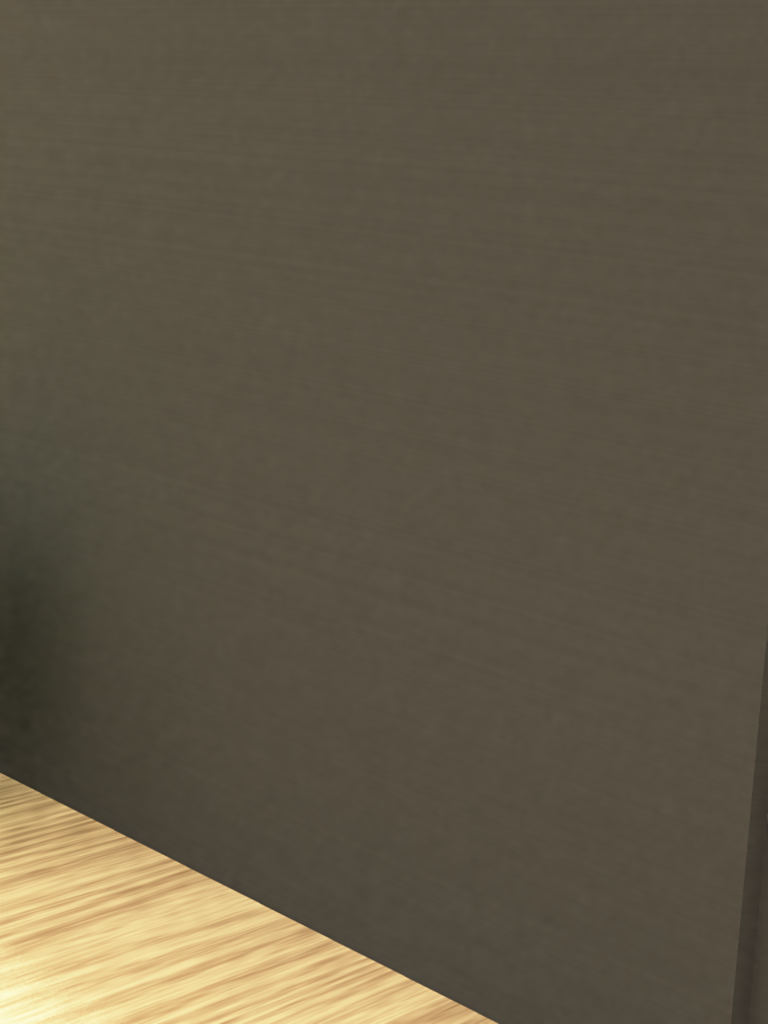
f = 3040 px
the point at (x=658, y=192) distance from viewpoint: 49.6 cm
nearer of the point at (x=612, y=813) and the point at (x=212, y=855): the point at (x=612, y=813)
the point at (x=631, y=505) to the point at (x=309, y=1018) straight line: 10.7 cm
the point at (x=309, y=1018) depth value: 52.8 cm
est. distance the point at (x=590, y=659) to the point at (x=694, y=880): 4.5 cm
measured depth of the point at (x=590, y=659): 51.1 cm
